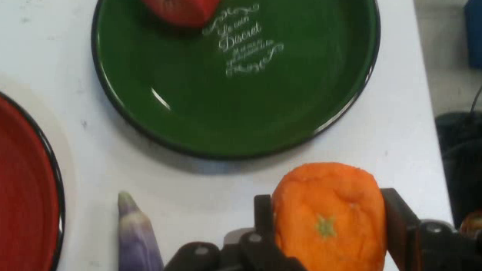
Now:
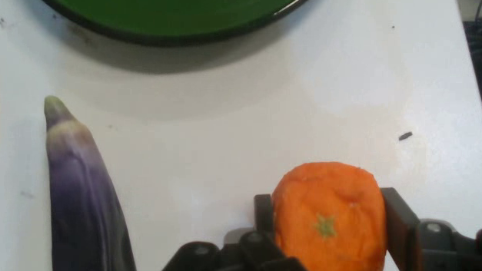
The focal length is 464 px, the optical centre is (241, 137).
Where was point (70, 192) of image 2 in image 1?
[134, 269]
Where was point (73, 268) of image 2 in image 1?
out of view
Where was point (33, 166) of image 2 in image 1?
[102, 241]
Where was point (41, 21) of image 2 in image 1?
[115, 126]
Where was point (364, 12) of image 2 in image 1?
[365, 138]
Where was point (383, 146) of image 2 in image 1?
hidden
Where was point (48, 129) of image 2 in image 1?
[120, 218]
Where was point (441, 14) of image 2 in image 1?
[425, 145]
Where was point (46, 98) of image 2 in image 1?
[120, 193]
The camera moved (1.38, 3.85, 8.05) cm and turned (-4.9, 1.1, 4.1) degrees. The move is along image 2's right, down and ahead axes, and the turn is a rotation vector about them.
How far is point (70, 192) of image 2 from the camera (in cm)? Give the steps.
Same point in image 1: (134, 269)
Lens distortion: small
Corrected for the turn = (134, 269) rotated by (4.9, -1.1, -4.1) degrees = (135, 235)
Parallax in x = 135 − 70 = 65 px
Pixels from centre = 135 − 241 = -106 px
Depth = (focal length × move right − pixels from centre × move ahead) ÷ parallax = (464 × 1.38 − (-106) × 8.05) ÷ 65 = (640.32 − (-853.3)) ÷ 65 = 1493.62 ÷ 65 = 23.0 cm
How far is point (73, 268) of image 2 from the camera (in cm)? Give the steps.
Same point in image 1: out of view, so can't triangulate
Estimated depth ≈ 22.2 cm
